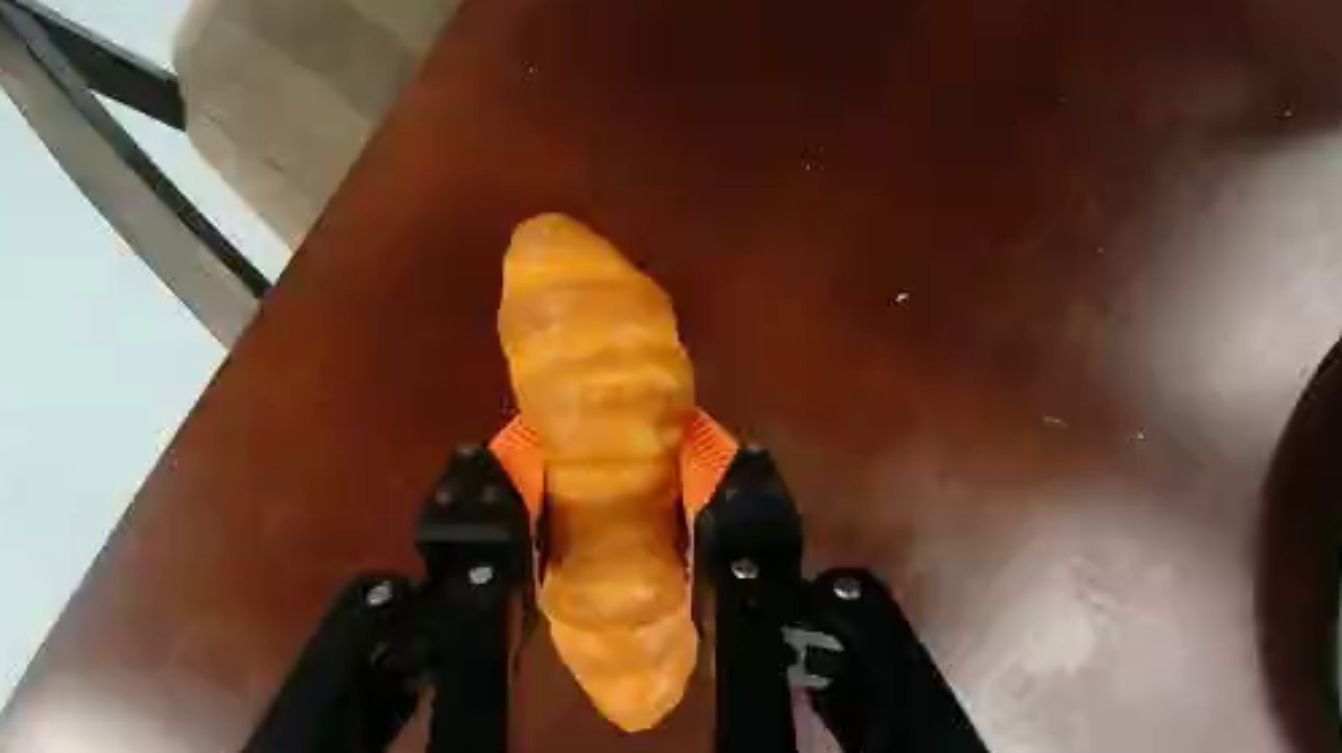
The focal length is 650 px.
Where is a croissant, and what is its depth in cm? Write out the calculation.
Pixel: (601, 372)
Endpoints: (576, 221), (650, 724)
Size in the image = sqrt((650 - 576)**2 + (724 - 221)**2) = 508 px
Actual size ~ 13.1 cm
Depth = focal length * actual size / size in the image = 650 * 13.1 / 508 = 16.8 cm
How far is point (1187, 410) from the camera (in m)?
0.202
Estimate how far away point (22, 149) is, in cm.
86.3
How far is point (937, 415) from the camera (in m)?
0.200
